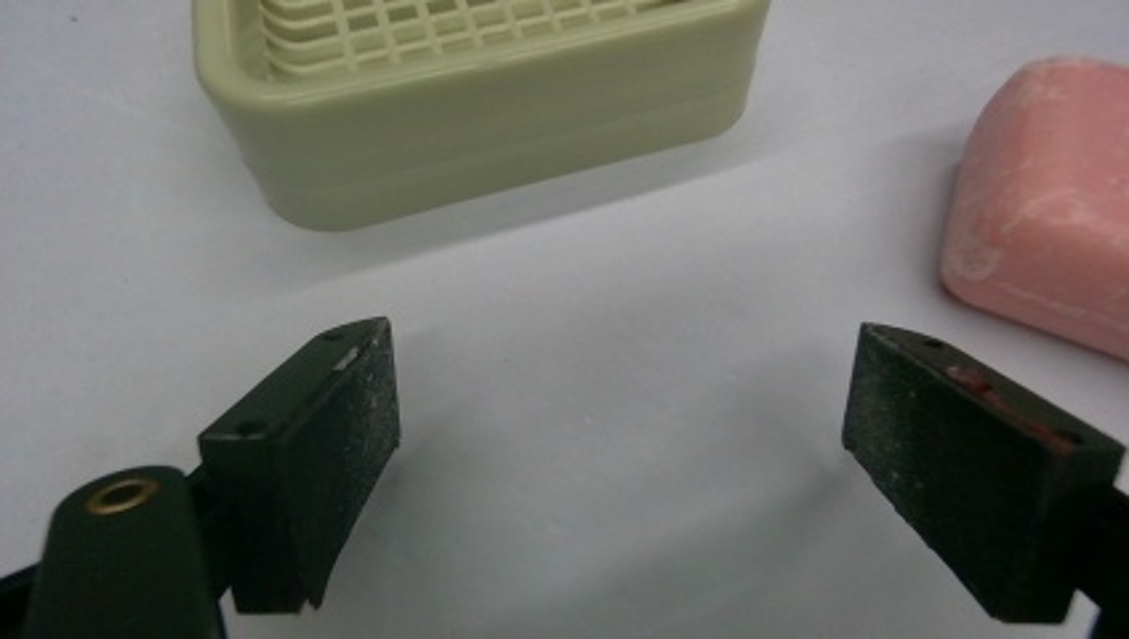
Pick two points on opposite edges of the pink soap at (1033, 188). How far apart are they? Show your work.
Real size ≈ 5.4 cm
Edge pixels: (1033, 62), (1033, 326)
Apparent size = 326 − 62 = 264 px
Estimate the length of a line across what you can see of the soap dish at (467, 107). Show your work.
Real size ≈ 11.3 cm
Edge pixels: (222, 115), (738, 115)
Apparent size = 738 − 222 = 516 px
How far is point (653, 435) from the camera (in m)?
0.107
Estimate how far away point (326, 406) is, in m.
0.070
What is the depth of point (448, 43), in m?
0.138
